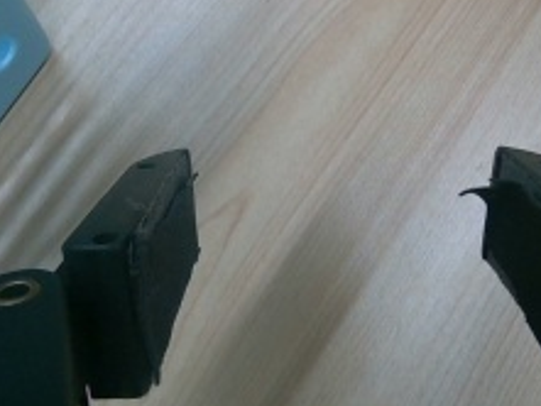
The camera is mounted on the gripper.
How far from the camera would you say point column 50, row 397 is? 2.2in
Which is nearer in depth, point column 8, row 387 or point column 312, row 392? point column 8, row 387
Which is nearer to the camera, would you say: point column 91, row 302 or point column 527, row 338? point column 91, row 302
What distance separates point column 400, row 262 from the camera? 5.8in
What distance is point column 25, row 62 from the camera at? 5.6in
